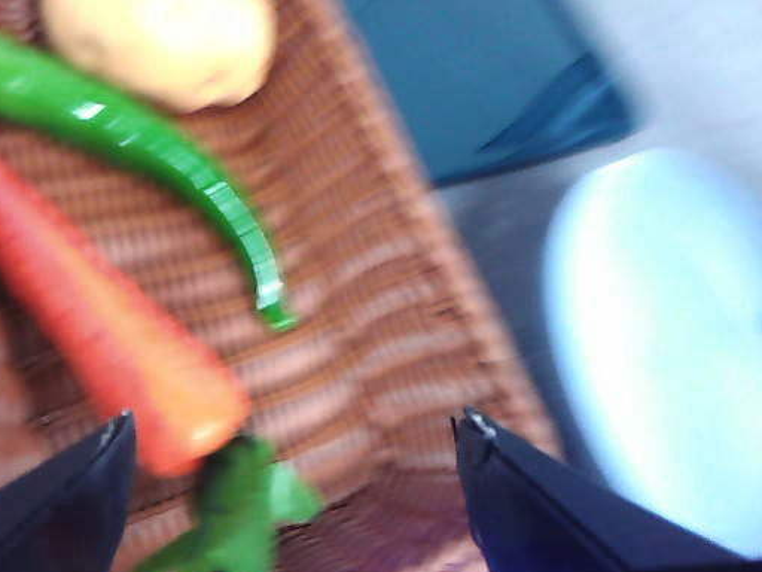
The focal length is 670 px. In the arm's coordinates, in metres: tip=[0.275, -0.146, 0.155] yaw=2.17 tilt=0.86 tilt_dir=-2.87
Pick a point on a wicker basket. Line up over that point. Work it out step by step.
Wicker basket: at (401, 341)
Where the gripper would land: (166, 535)
Error right in the picture ≈ 0.088 m
Error up in the picture ≈ 0.077 m
Picture right, in the arm's axes = (cos(yaw), sin(yaw)) = (cos(2.17), sin(2.17)) = (-0.564, 0.826)
Picture up, in the arm's axes = (-sin(yaw), cos(yaw)) = (-0.826, -0.564)
Move = error right × picture right + error up × picture up = 0.088 × (-0.564, 0.826) + 0.077 × (-0.826, -0.564) = (-0.113, 0.029) m
Target = tip + move = (0.275, -0.146) + (-0.113, 0.029) = (0.162, -0.117) m
Length of the move = √((-0.113)² + 0.029²) = 0.117 m
Lined up before the move (within 0.02 m)? 0.117 ≥ 0.02, so no
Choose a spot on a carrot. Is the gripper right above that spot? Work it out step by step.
Carrot: at (136, 362)
Where the gripper would land: (166, 535)
Error right in the picture ≈ -0.021 m
Error up in the picture ≈ 0.049 m
Picture right, in the arm's axes = (cos(yaw), sin(yaw)) = (cos(2.17), sin(2.17)) = (-0.564, 0.826)
Picture up, in the arm's axes = (-sin(yaw), cos(yaw)) = (-0.826, -0.564)
Move = error right × picture right + error up × picture up = -0.021 × (-0.564, 0.826) + 0.049 × (-0.826, -0.564) = (-0.029, -0.045) m
Target = tip + move = (0.275, -0.146) + (-0.029, -0.045) = (0.246, -0.191) m
Length of the move = √((-0.029)² + (-0.045)²) = 0.054 m
Lined up (within 0.02 m)? 0.054 ≥ 0.02, so no
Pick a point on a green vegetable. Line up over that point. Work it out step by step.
Green vegetable: at (14, 81)
Where the gripper would land: (166, 535)
Error right in the picture ≈ -0.075 m
Error up in the picture ≈ 0.149 m
Picture right, in the arm's axes = (cos(yaw), sin(yaw)) = (cos(2.17), sin(2.17)) = (-0.564, 0.826)
Picture up, in the arm's axes = (-sin(yaw), cos(yaw)) = (-0.826, -0.564)
Move = error right × picture right + error up × picture up = -0.075 × (-0.564, 0.826) + 0.149 × (-0.826, -0.564) = (-0.081, -0.146) m
Target = tip + move = (0.275, -0.146) + (-0.081, -0.146) = (0.194, -0.292) m
Length of the move = √((-0.081)² + (-0.146)²) = 0.167 m
Lined up before the move (within 0.02 m)? 0.167 ≥ 0.02, so no
